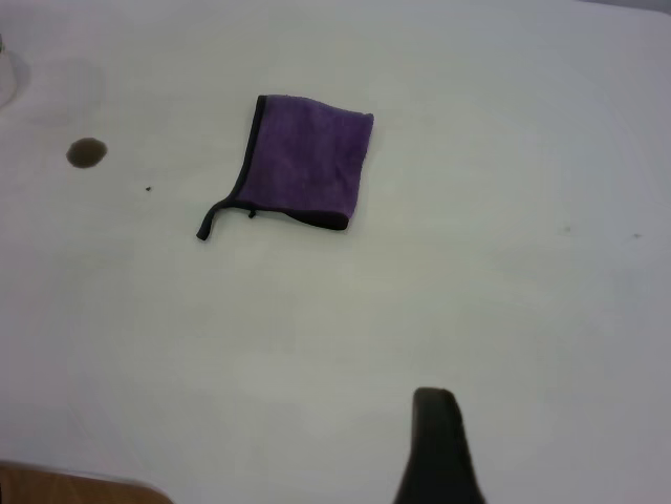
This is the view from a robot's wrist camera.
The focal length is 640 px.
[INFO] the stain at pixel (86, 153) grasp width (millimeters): 34
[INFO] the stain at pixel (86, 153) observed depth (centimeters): 58.7
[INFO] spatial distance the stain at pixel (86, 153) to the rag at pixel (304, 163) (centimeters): 20.0
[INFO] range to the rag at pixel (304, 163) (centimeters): 57.2
